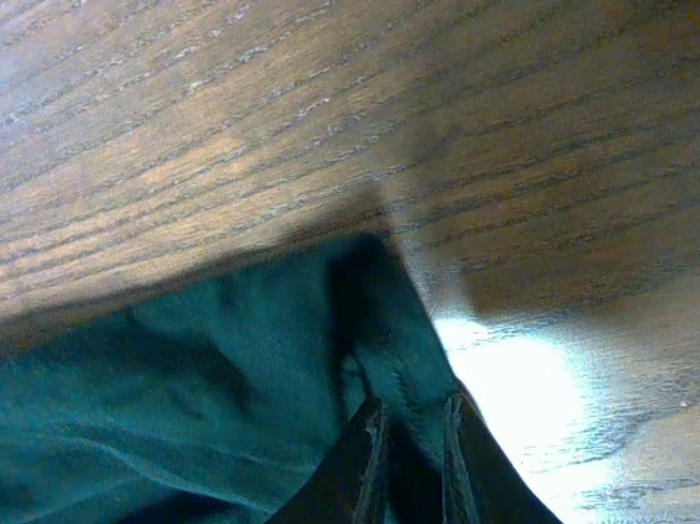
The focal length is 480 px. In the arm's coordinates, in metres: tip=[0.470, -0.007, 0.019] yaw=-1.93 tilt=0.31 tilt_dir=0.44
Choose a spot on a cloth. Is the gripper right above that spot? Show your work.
Cloth: at (163, 419)
Going straight down, the gripper lands at: (438, 373)
Error right in the image ≈ -0.085 m
Error up in the image ≈ -0.024 m
Image right, in the arm's axes = (cos(yaw), sin(yaw)) = (cos(-1.93), sin(-1.93)) = (-0.352, -0.936)
Image up, in the arm's axes = (-sin(yaw), cos(yaw)) = (0.936, -0.352)
Move = error right * image right + error up * image up = -0.085 * (-0.352, -0.936) + (-0.024) * (0.936, -0.352) = (0.007, 0.088) m
Target = tip + move = (0.470, -0.007) + (0.007, 0.088) = (0.477, 0.081) m
Length of the move = sqrt(0.007^2 + 0.088^2) = 0.088 m
Lined up (within 0.02 m)? 0.088 >= 0.02, so no
